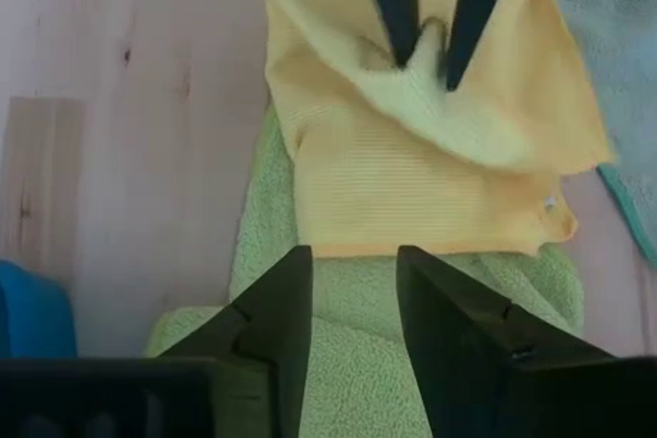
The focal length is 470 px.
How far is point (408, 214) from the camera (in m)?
0.221
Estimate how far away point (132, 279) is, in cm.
22.6
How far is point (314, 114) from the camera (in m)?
0.227
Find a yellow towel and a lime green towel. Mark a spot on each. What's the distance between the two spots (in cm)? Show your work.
Yellow towel: pixel (431, 164), depth: about 22.2 cm
Lime green towel: pixel (363, 402), depth: about 20.6 cm
Offset in the image plane: about 11.2 cm
Depth offset = 22.2 - 20.6 = 1.6 cm
Straight-line distance = sqrt(offset in the image plane^2 + depth offset^2) = sqrt(11.2^2 + 1.6^2) = 11.3 cm
